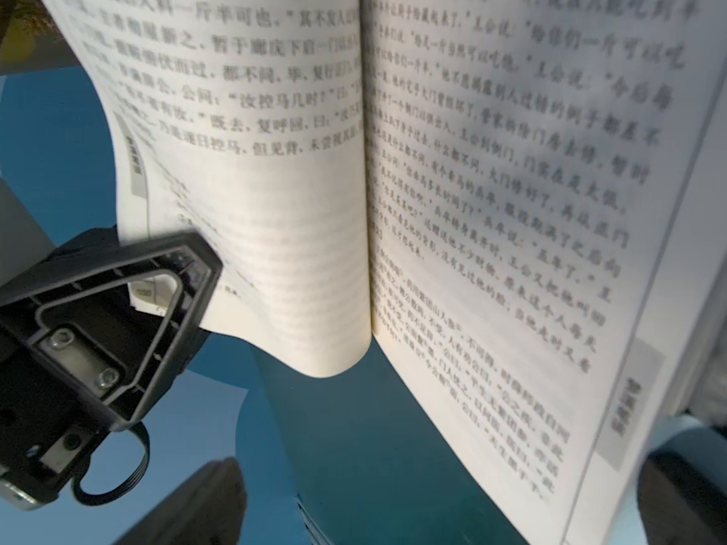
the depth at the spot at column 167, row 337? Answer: Approx. 17.5 centimeters.
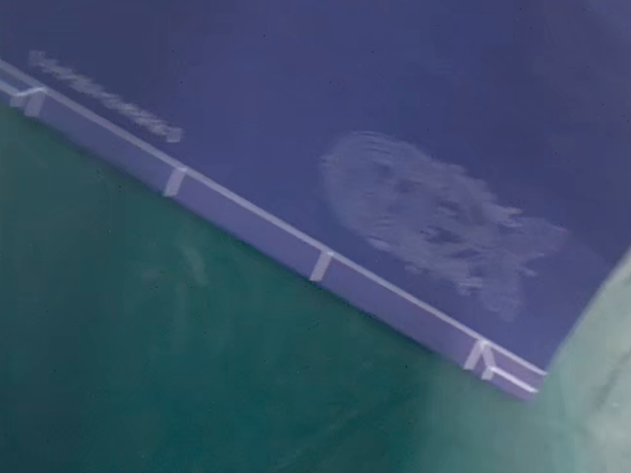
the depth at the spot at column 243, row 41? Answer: Approx. 15.3 centimeters.
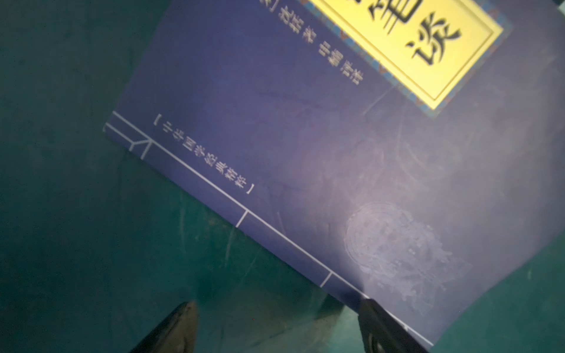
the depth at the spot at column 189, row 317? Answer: Approx. 8.2 centimeters.
